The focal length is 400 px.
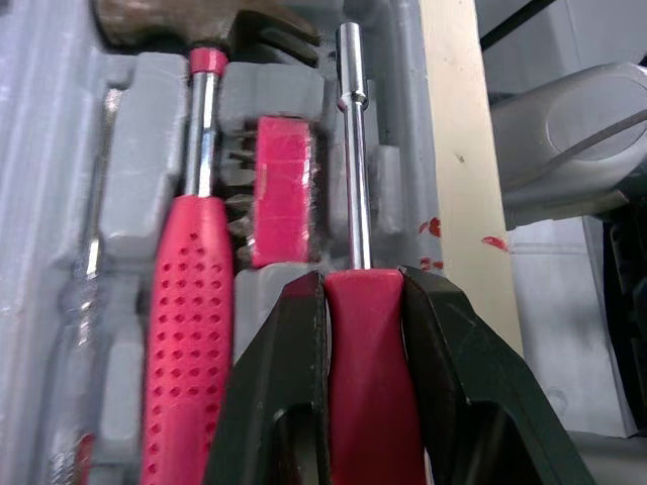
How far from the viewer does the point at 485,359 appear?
6.4cm

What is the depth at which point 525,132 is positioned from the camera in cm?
26.7

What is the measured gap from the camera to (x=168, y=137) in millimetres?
118

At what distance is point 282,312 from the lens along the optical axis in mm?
78

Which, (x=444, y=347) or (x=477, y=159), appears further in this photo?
(x=477, y=159)

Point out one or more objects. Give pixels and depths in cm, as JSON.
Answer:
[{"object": "red-handled driver", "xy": [353, 202], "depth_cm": 10.8}, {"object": "red bit holder", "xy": [280, 187], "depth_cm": 11.8}]

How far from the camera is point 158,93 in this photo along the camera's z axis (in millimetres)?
121

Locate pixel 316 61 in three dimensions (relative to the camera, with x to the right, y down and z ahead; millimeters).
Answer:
(-3, -61, 132)

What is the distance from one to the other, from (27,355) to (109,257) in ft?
0.10

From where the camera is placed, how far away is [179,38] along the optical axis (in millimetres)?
131

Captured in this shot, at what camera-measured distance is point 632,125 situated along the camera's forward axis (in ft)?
0.74

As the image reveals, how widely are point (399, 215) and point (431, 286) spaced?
42 millimetres

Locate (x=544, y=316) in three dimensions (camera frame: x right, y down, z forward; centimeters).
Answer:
(47.0, 15.6, 85.7)

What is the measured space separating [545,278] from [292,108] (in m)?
0.91

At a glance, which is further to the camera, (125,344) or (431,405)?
(125,344)

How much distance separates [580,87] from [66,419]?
30.7cm

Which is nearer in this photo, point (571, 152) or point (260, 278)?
point (260, 278)

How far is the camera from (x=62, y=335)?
0.343ft
